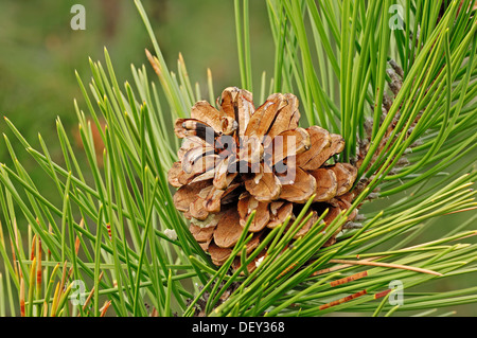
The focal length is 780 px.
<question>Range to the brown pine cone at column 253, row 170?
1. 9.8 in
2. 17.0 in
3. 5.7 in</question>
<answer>1</answer>
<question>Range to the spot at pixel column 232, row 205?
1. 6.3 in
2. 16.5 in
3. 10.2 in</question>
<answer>3</answer>
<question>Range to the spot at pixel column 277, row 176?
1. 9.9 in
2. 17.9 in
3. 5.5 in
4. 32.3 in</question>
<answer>1</answer>
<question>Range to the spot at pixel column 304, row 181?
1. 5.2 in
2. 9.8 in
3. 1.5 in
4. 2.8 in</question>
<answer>2</answer>
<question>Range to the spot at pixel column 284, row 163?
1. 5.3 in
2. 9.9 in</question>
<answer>2</answer>
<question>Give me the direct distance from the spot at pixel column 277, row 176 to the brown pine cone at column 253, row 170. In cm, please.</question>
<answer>0.8 cm</answer>
